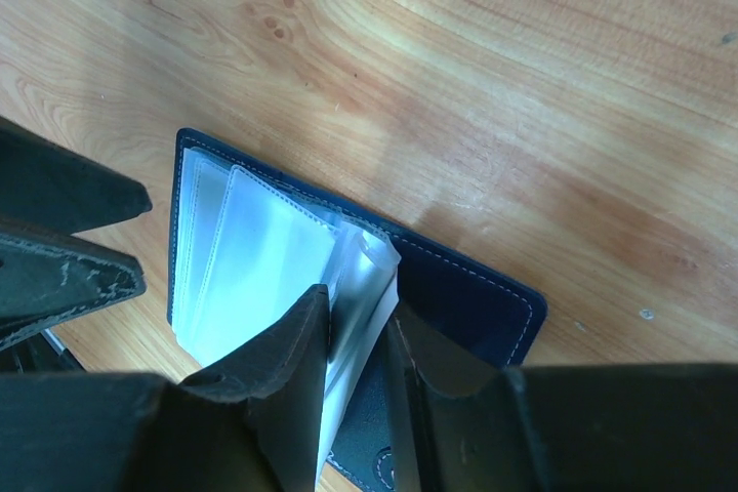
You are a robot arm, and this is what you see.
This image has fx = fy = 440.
how far till the fingertips are even with the plastic sleeves at x=267, y=256
Report lengths in centimeters.
Answer: That'd be 2.3 centimetres.
The plastic sleeves at x=267, y=256 is on the left or the right of the end effector?
Answer: It's left for the plastic sleeves at x=267, y=256.
